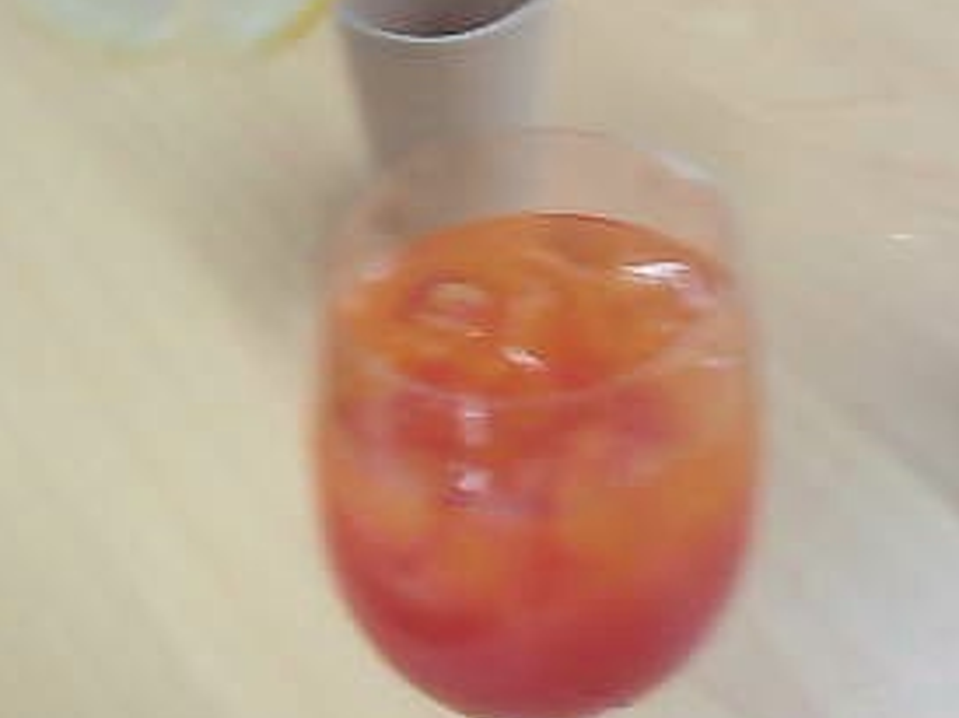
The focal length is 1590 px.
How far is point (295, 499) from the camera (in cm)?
48.2
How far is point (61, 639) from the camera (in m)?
0.460
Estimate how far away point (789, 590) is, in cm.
43.1
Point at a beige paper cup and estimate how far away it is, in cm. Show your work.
Position in the image: (446, 1)
Endpoints: (349, 51), (547, 5)
Apparent span = sqrt((547 - 349)^2 + (51 - 5)^2) = 203 px
Physical span ≈ 6.2 cm
Depth = focal length * physical span / apparent span = 1590 * 6.2 / 203 = 48.6 cm
